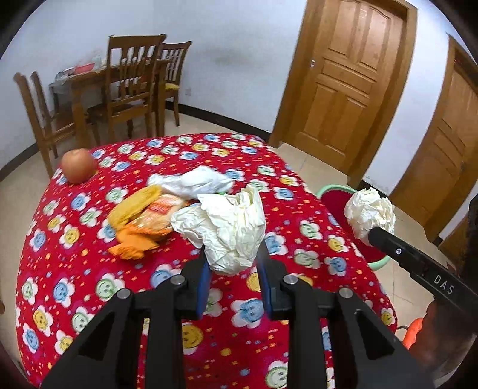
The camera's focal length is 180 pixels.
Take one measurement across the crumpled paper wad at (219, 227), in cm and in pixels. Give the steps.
Physical size ≈ 4.9 cm
Endpoints: (213, 194), (228, 275)
Size in pixels = √((228 - 213)² + (275 - 194)²) = 82 px
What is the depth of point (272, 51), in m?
1.21
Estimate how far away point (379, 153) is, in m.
1.21
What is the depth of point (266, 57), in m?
1.27
